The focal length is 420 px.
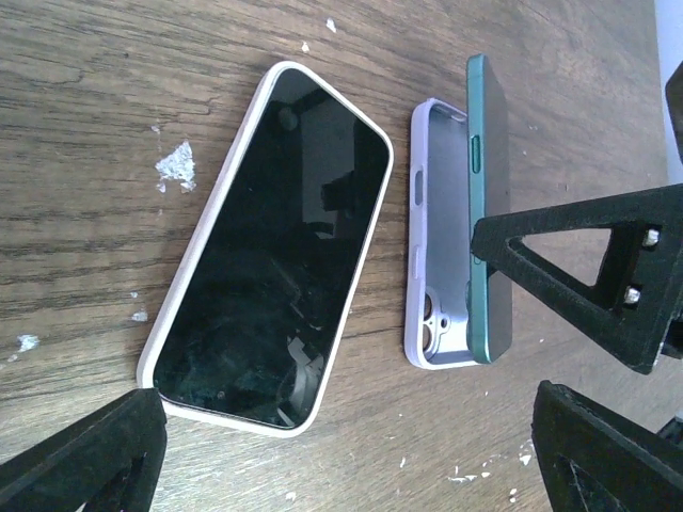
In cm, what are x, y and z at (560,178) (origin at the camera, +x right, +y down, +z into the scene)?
(18.3, -6.9, 35.4)

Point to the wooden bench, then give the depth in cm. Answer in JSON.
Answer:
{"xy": [96, 127], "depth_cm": 14.4}

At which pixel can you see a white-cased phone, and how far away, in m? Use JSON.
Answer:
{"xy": [272, 251], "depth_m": 0.171}

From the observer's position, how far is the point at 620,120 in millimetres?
445

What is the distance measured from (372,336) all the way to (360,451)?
5.7 centimetres

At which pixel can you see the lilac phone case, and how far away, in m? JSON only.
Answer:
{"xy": [440, 268], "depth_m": 0.246}

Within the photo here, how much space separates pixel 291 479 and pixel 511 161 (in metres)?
0.256

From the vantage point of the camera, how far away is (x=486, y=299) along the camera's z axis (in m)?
0.184

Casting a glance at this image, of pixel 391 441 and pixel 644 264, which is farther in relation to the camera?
pixel 391 441

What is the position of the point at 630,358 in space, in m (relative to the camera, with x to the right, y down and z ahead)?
(0.098, 0.034, 0.143)

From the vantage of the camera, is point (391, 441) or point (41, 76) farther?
point (391, 441)

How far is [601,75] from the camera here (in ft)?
1.382

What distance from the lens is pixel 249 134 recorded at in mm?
167

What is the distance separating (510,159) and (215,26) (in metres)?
0.222

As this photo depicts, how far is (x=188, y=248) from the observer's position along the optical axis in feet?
0.509

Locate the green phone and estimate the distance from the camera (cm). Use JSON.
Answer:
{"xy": [487, 210], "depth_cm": 18.8}

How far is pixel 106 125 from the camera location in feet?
0.480

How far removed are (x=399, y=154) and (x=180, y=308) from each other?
0.147 metres

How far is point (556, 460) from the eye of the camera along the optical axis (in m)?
0.084

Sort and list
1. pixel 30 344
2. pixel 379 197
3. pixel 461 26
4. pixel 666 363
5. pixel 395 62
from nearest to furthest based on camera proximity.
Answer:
pixel 30 344 < pixel 379 197 < pixel 395 62 < pixel 461 26 < pixel 666 363

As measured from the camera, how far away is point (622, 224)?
0.497ft
